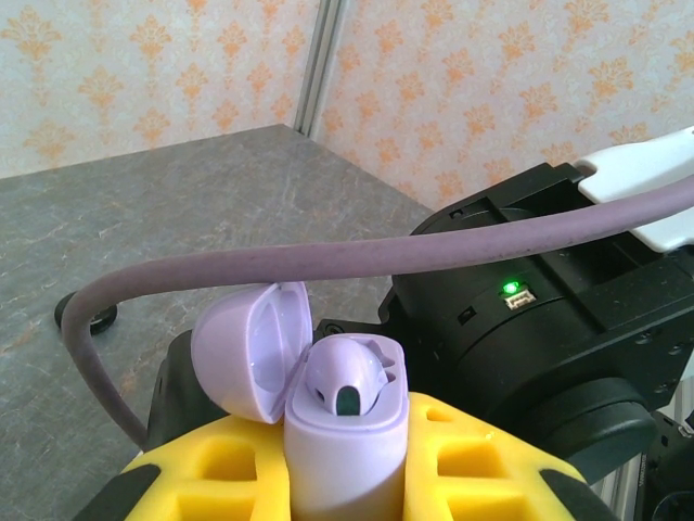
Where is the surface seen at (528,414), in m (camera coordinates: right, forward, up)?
(0.048, 0.110, -0.039)

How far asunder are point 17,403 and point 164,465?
34.7 centimetres

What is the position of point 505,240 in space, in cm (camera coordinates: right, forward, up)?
(3.1, 8.1, 0.4)

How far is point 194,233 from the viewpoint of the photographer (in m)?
0.530

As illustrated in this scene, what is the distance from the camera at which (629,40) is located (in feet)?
1.836

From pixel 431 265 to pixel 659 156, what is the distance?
100mm

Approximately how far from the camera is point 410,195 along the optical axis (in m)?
0.839

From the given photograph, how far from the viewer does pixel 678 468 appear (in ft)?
1.353

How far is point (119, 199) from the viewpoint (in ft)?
1.789

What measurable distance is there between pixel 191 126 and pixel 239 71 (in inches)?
4.94

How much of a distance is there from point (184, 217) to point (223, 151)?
0.211 m

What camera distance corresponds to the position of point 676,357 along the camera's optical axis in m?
0.112

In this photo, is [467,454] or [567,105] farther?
[567,105]

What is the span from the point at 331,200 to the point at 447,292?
1.880ft

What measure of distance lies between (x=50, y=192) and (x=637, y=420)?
2.001ft

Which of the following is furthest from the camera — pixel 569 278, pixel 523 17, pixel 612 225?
pixel 523 17

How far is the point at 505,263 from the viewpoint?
0.123 metres

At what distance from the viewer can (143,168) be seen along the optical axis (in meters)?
0.615

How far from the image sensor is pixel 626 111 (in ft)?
1.927

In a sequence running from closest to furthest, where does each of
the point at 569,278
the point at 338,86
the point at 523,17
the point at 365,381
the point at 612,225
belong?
the point at 365,381 → the point at 612,225 → the point at 569,278 → the point at 523,17 → the point at 338,86

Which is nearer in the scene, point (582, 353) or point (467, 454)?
point (467, 454)

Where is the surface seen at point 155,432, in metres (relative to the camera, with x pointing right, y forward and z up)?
(-0.061, 0.138, -0.056)
